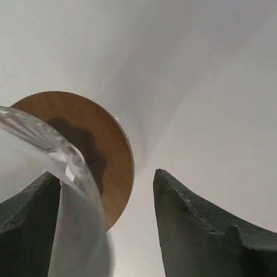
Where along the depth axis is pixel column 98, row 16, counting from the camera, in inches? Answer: 12.7 in.
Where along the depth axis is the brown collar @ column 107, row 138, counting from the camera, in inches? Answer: 7.1 in.
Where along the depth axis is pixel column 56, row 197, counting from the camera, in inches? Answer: 5.1 in.
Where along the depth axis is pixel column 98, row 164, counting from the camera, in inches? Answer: 7.1 in.
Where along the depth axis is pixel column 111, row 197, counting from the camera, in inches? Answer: 7.2 in.
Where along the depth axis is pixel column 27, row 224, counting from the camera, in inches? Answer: 3.4 in.
